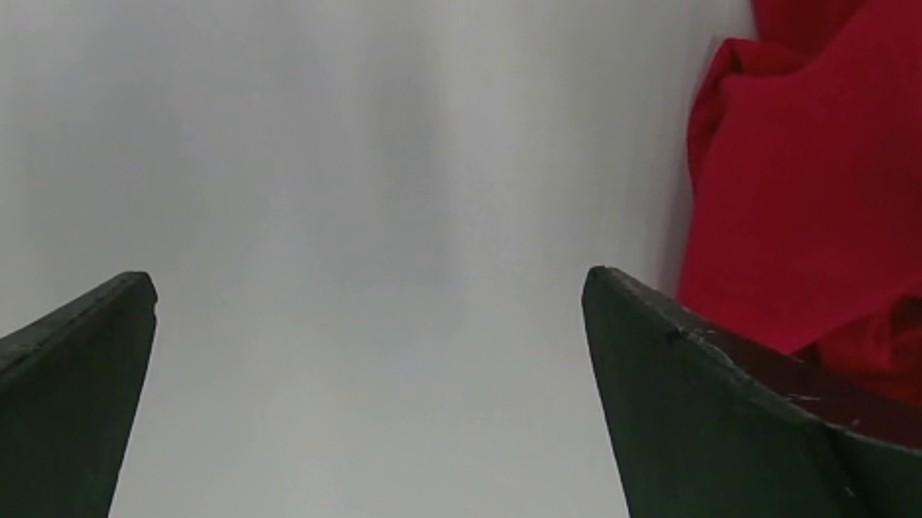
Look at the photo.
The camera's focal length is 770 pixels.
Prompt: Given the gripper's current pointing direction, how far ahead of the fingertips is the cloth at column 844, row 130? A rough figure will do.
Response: roughly 5 in

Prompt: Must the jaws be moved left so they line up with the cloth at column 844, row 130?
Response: no

